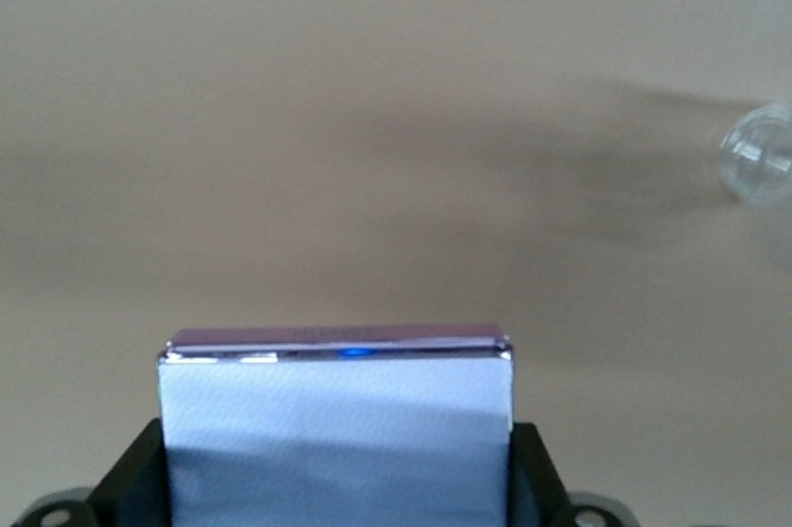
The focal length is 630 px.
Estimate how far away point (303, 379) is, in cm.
13.5
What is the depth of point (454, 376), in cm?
13.4
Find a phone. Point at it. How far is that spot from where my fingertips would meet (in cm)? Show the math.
Where the fingertips would meet: pixel (349, 444), depth ≈ 16.4 cm
Phone: pixel (339, 456), depth ≈ 13.8 cm
Forward = object depth - fingertip depth = 13.8 - 16.4 = -2.6 cm
Right of the fingertips ≈ -0.1 cm
Down from the fingertips ≈ -0.7 cm
Distance = √(forward² + right² + down²) = √((-2.6)² + (-0.1)² + (-0.7)²) = 2.7 cm
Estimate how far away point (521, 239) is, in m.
0.419
